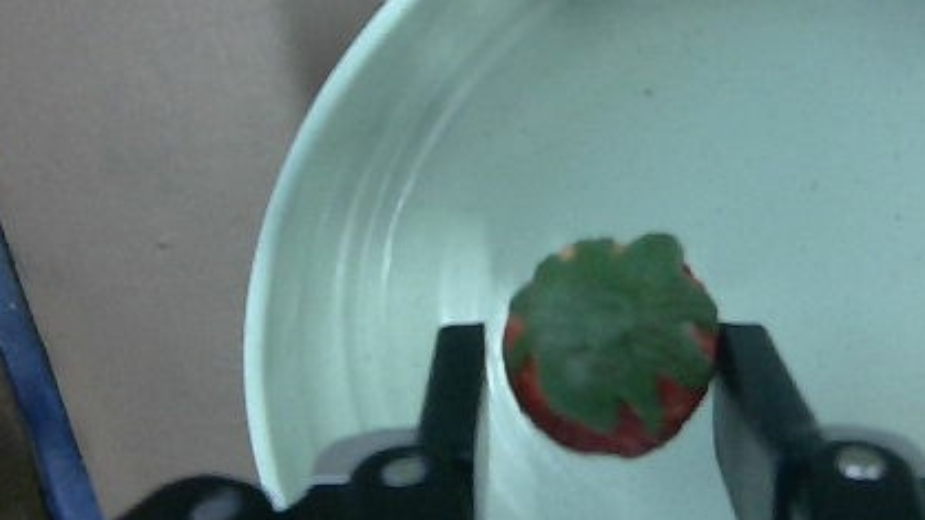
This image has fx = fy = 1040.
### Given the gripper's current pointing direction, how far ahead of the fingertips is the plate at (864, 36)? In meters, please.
Around 0.029 m forward.

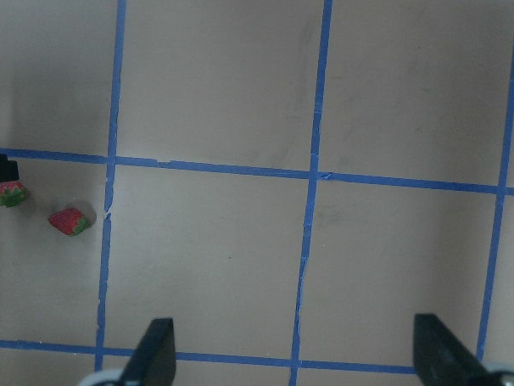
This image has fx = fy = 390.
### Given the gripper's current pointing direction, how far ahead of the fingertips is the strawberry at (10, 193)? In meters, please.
Around 0.284 m forward.

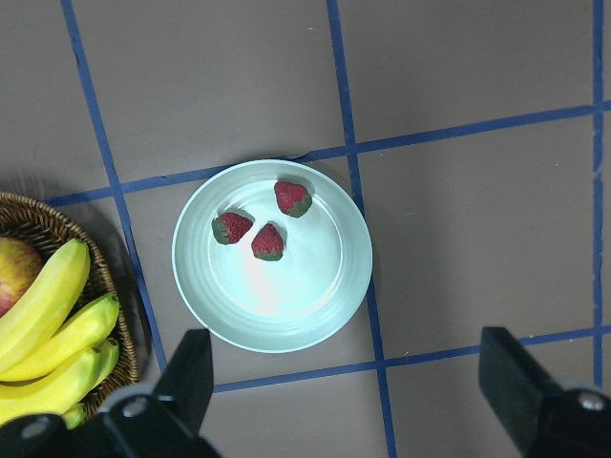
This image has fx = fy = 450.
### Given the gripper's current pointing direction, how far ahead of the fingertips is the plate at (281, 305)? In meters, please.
Around 0.293 m forward.

